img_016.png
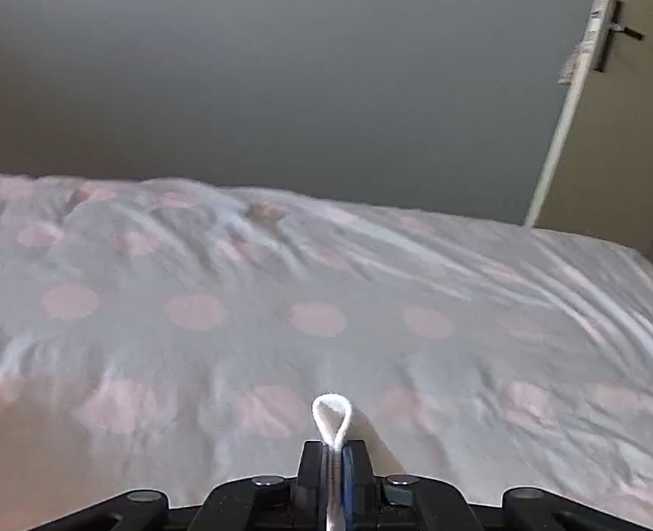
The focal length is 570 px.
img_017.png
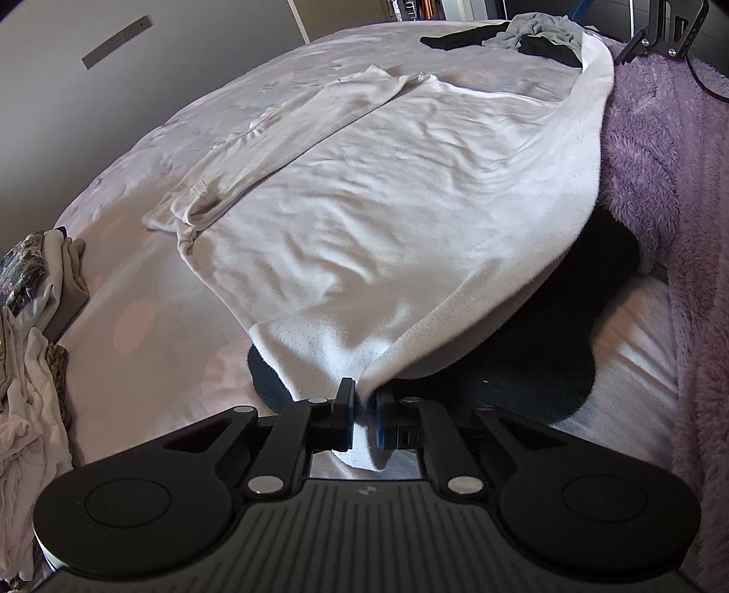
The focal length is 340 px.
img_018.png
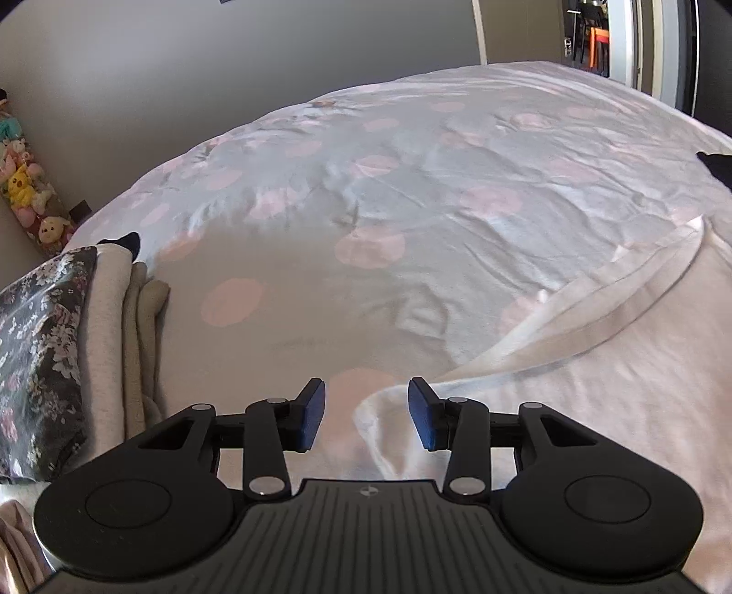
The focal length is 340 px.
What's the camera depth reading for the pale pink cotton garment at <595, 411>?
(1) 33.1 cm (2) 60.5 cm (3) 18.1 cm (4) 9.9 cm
3
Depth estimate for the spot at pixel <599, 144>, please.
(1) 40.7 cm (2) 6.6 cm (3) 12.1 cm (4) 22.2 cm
1
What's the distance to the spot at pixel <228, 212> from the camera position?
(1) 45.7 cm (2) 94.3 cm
1
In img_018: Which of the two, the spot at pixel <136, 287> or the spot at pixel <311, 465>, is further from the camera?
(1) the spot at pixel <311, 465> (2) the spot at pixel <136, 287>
2
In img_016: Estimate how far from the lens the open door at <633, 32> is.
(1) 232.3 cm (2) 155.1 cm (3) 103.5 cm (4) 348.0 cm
2
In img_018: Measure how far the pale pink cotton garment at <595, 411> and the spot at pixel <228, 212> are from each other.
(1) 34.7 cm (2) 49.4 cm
2
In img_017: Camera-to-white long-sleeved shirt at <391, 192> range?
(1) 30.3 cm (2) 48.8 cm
1
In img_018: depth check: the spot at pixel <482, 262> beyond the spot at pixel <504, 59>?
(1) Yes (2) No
2
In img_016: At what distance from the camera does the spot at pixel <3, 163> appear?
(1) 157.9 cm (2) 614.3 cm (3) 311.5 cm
1
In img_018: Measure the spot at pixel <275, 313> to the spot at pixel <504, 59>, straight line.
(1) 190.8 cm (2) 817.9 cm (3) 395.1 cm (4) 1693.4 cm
1
